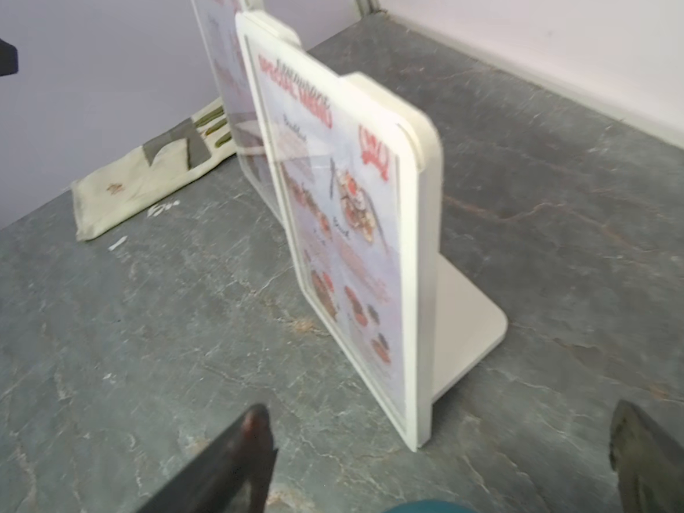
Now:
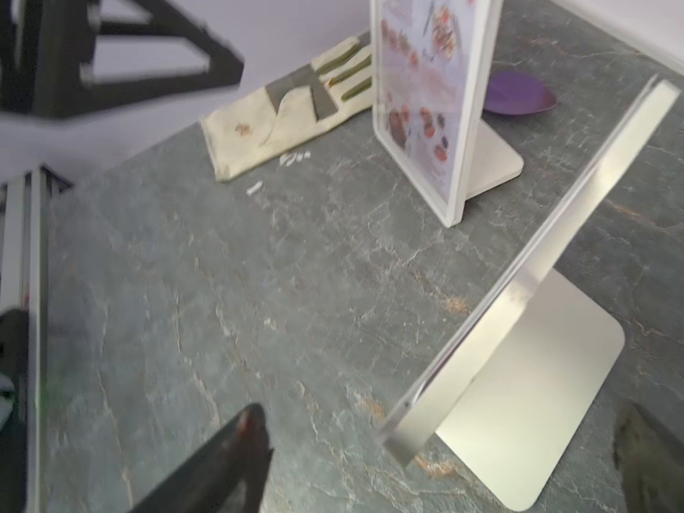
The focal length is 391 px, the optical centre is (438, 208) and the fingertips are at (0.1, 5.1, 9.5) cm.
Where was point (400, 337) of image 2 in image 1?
[242, 368]
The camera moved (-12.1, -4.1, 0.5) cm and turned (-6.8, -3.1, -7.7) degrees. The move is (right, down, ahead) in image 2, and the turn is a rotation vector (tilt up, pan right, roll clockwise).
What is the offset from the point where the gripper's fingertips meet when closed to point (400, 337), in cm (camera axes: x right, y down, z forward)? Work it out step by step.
Match in image 1: (242, 368)
Lens distortion: small
Without the rotation = (242, 368) rotated by (6.8, 3.1, 7.7) degrees = (259, 289)
Shift in x = 259 - 400 = -141 px
Pixels from centre = 259 - 438 = -179 px
Depth = (focal length * move right - pixels from centre * move ahead) / shift = (391 * (-12.1) - (-179) * 0.5) / (-141) = (-4731.1 - (-89.5)) / (-141) = -4641.6 / (-141) = 32.9 cm
Right of the camera ~ -3.3 cm
Down from the camera ~ 10.2 cm
From the fingertips = (right, down, depth) - fingertips = (-3.3, 10.2, 32.9) - (0.1, 5.1, 9.5) = (-3.4, 5.1, 23.4) cm
Between the fingers? no
